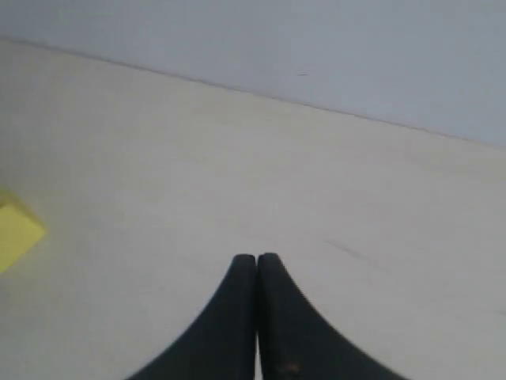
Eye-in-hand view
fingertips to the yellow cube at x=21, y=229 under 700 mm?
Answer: Yes
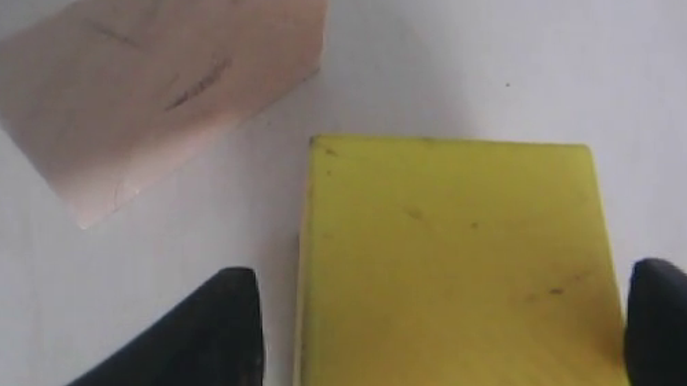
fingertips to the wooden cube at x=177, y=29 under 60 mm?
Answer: No
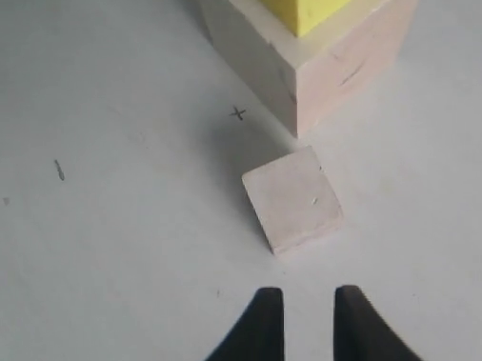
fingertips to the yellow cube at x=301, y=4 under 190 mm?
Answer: Yes
